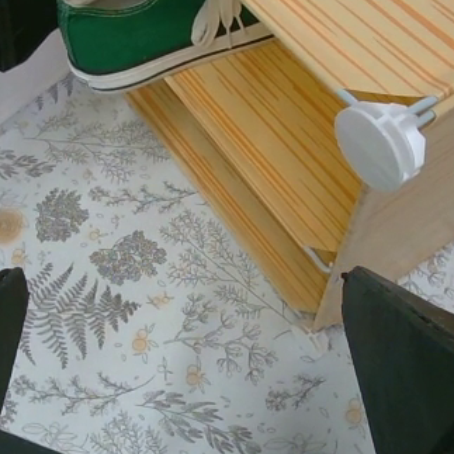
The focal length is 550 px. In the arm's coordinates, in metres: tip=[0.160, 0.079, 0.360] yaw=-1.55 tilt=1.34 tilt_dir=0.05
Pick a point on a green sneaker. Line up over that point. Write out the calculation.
Green sneaker: at (172, 17)
Going straight down, the gripper lands at: (230, 424)
Gap right in the picture ~ -0.027 m
Gap up in the picture ~ 0.269 m
Picture right, in the arm's axes = (cos(yaw), sin(yaw)) = (cos(-1.55), sin(-1.55)) = (0.021, -1.000)
Picture up, in the arm's axes = (-sin(yaw), cos(yaw)) = (1.000, 0.021)
Move = gap right * picture right + gap up * picture up = -0.027 * (0.021, -1.000) + 0.269 * (1.000, 0.021) = (0.268, 0.033) m
New position = tip + move = (0.160, 0.079) + (0.268, 0.033) = (0.428, 0.112) m
Distance to move = sqrt(0.268**2 + 0.033**2) = 0.270 m
Lined up to begin with (within 0.02 m)? 0.270 >= 0.02, so no
